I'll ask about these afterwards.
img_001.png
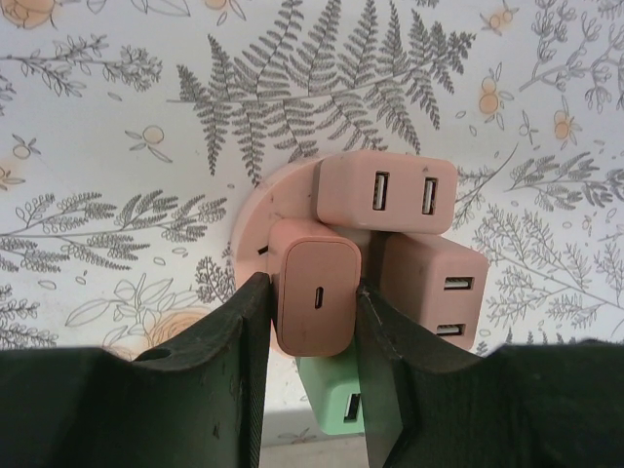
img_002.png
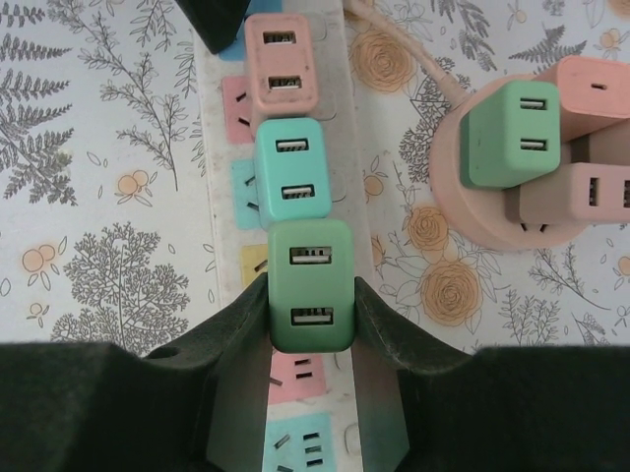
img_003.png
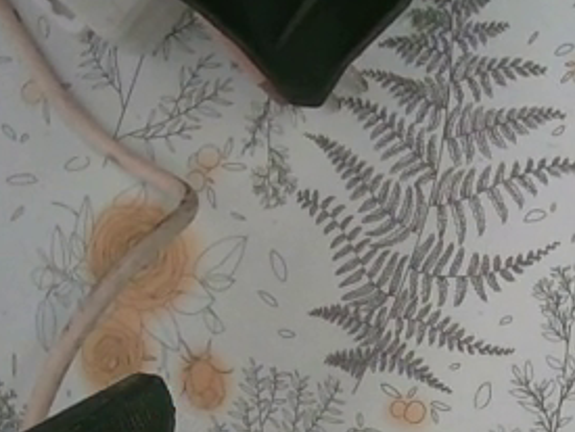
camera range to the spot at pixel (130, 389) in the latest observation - 0.14 m
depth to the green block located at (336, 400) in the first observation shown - 0.13 m
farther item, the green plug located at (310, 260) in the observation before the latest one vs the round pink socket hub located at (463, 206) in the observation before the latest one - the round pink socket hub
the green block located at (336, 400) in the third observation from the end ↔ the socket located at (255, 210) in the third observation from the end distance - 0.08 m
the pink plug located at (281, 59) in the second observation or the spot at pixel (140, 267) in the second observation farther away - the spot at pixel (140, 267) in the second observation
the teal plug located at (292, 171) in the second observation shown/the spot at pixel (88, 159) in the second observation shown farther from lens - the spot at pixel (88, 159) in the second observation shown
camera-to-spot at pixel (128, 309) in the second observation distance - 0.20 m
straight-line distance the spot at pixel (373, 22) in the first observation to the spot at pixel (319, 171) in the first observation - 0.09 m
